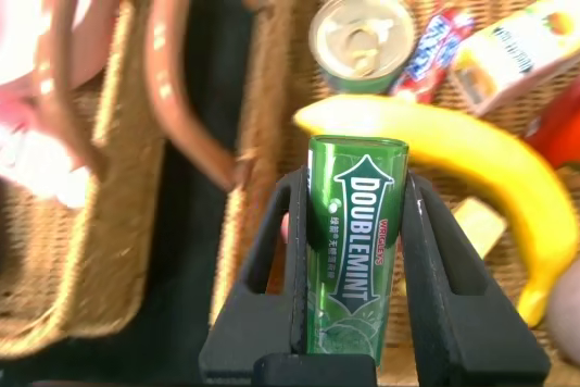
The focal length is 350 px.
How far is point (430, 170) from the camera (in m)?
0.24
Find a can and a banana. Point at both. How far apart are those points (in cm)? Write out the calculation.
Can: at (360, 39), depth ≈ 22.7 cm
Banana: at (491, 163), depth ≈ 19.6 cm
Gap in the image plane ≈ 10.9 cm
Depth gap = 22.7 - 19.6 = 3.1 cm
Total distance = √(gap in the image plane² + depth gap²) = √(10.9² + 3.1²) = 11.3 cm
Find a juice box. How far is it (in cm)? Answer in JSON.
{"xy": [524, 44], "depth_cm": 21.1}
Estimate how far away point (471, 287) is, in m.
0.08
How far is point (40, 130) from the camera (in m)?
0.24
